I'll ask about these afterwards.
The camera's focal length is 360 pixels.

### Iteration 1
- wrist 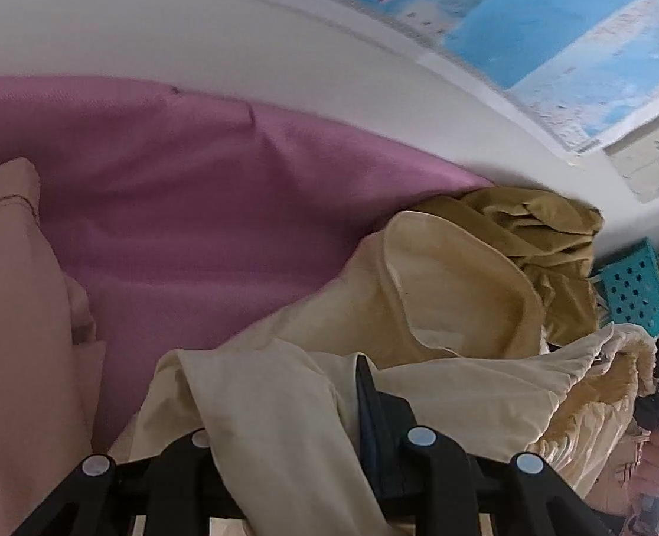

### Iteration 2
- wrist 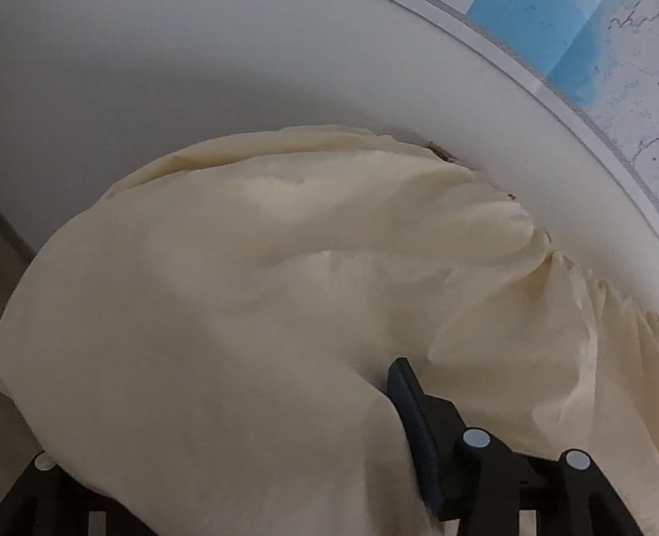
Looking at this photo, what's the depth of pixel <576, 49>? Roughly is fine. around 17 cm
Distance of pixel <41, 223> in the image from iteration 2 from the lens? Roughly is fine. around 62 cm
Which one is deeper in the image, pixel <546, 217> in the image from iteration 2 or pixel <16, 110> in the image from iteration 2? pixel <16, 110> in the image from iteration 2
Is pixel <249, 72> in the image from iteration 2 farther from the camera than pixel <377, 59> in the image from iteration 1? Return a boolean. true
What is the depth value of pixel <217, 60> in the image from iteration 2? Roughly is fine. around 28 cm
